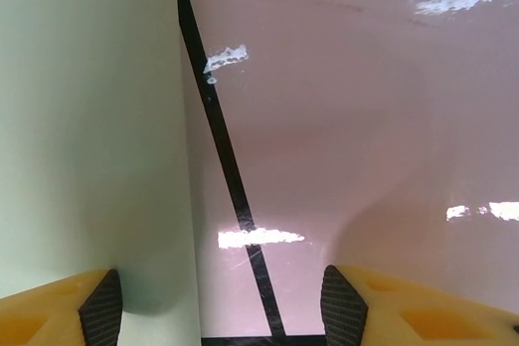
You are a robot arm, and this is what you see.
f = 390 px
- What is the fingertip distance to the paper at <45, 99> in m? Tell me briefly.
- Something like 0.064 metres.
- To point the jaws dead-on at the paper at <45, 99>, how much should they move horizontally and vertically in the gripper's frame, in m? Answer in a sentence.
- Shift 0.044 metres to the left and 0.038 metres up.
